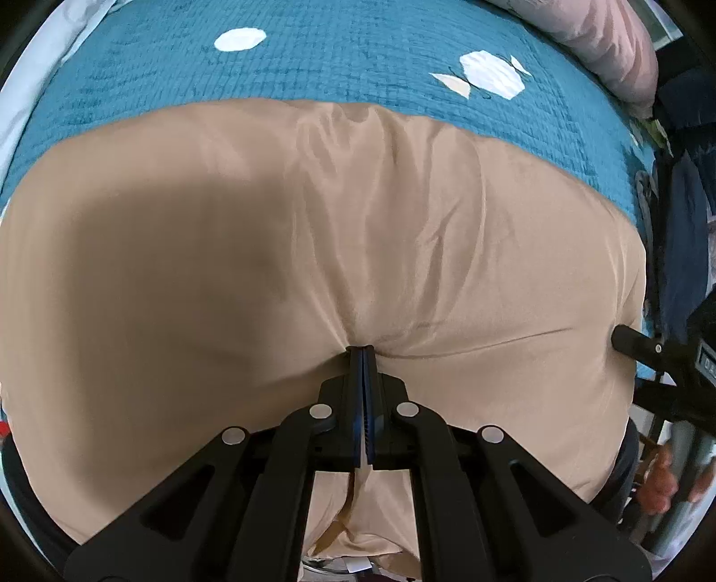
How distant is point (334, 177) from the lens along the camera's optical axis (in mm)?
125

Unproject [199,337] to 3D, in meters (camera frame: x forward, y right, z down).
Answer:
(0.119, -0.081, 0.024)

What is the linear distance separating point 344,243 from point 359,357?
0.05 metres

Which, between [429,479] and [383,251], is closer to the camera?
[429,479]

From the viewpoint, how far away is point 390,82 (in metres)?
0.17

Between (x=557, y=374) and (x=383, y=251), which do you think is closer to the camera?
(x=383, y=251)

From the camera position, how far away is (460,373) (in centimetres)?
14.1

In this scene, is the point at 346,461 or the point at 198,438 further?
the point at 198,438

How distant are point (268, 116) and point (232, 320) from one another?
109 millimetres

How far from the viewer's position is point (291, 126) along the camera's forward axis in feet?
0.39

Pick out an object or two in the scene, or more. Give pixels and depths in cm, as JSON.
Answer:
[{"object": "teal quilted bed cover", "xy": [358, 57], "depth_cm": 16.7}, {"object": "large tan garment", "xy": [277, 251], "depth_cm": 12.5}]

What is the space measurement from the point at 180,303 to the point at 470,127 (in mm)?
240

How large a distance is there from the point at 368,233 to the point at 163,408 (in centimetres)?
15.1

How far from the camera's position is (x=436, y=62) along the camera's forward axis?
0.18m

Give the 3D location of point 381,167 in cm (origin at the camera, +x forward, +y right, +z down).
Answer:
(12.8, 1.1, -6.2)

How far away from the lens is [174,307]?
119mm

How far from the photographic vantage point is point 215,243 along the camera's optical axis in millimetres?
122

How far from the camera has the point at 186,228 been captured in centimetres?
12.1
